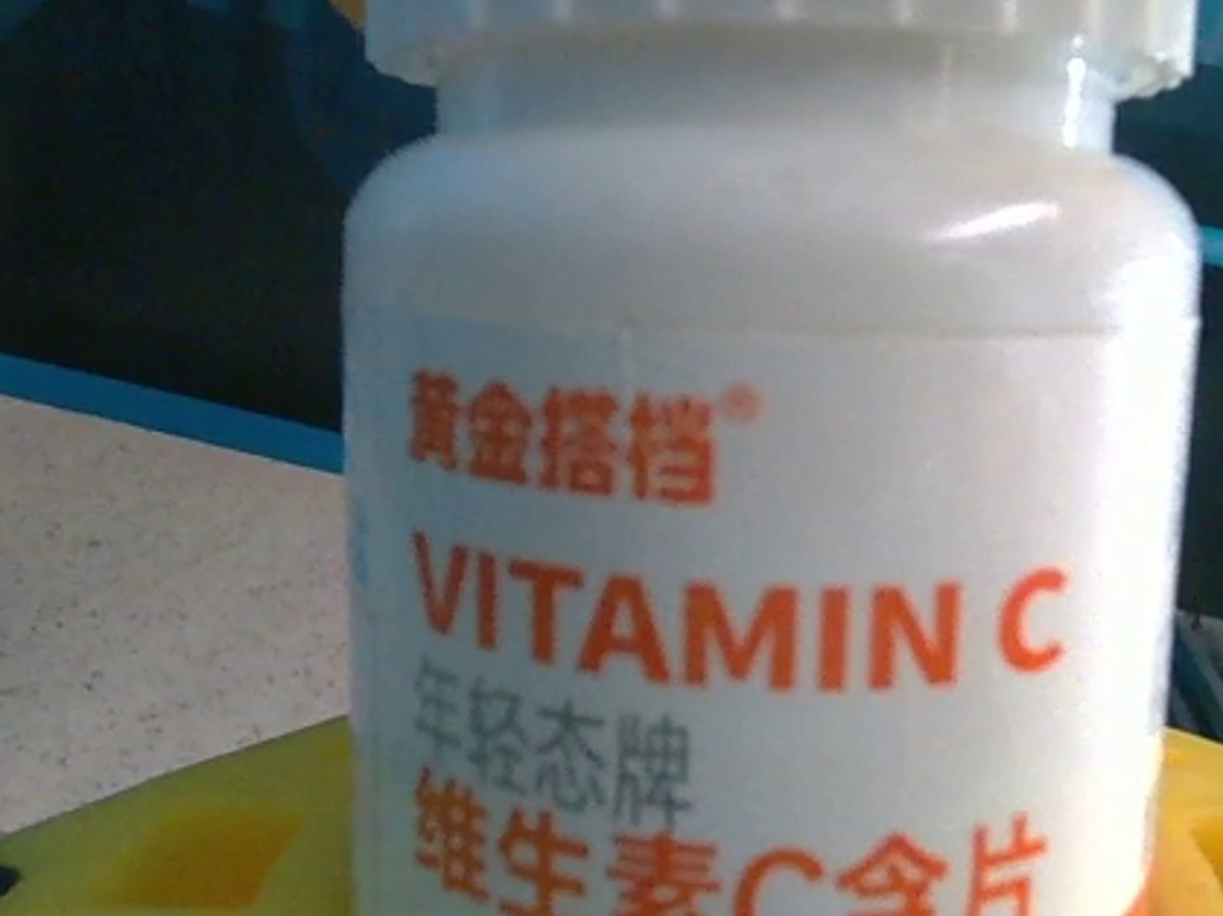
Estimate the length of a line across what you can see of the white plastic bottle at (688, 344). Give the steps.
Real span ≈ 4.2 cm
Opposite edges: (347, 340), (1191, 351)
Span in pixels = √((1191 − 347)² + (351 − 340)²) = 844 px
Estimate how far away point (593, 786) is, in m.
0.05
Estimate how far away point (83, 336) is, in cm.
66.4
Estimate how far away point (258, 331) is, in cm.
65.2
